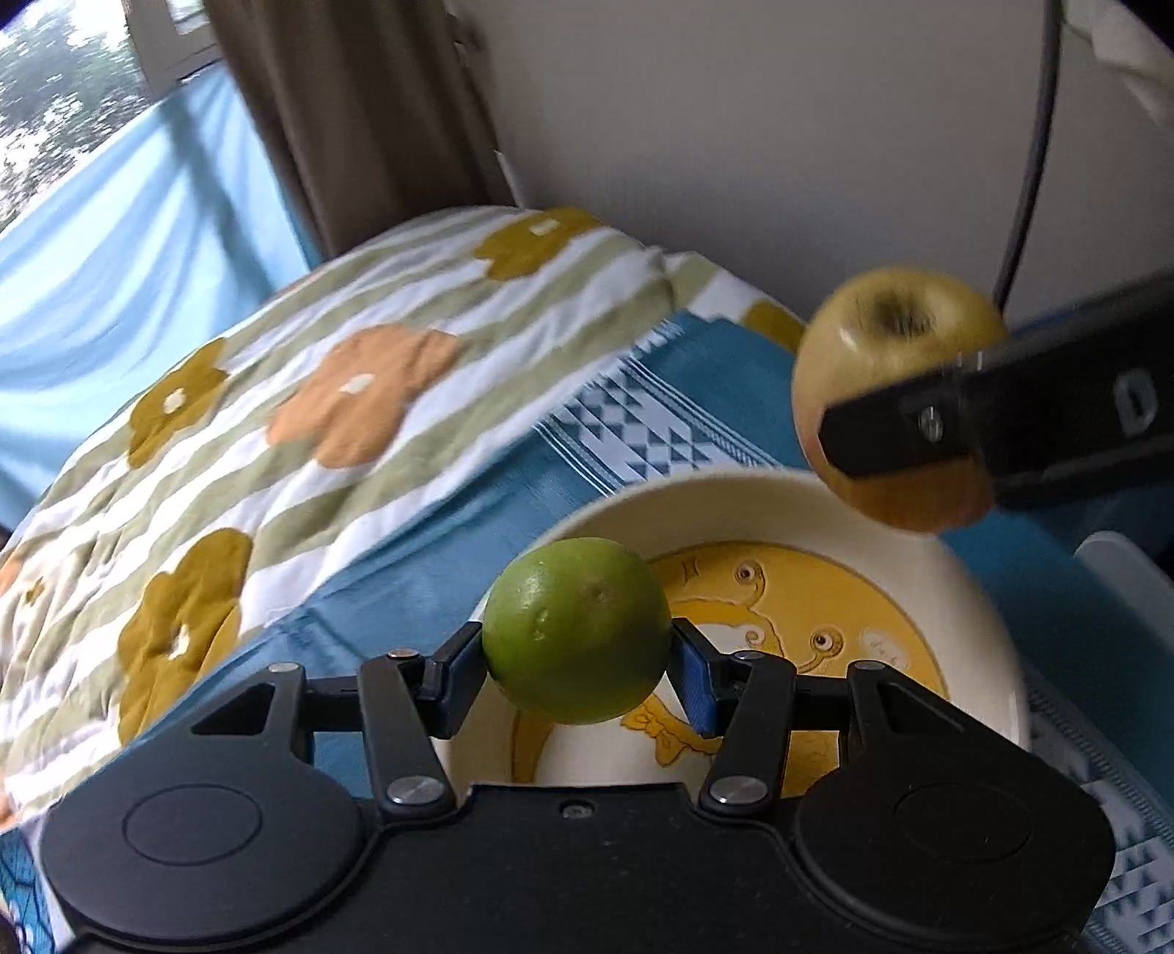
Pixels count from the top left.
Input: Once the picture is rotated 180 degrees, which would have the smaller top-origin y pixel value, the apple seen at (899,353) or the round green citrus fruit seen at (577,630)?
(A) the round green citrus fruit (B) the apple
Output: A
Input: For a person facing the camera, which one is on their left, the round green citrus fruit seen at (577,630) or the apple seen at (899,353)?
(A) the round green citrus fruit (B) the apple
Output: B
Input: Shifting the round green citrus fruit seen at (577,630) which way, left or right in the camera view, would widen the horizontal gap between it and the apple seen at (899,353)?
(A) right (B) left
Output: B
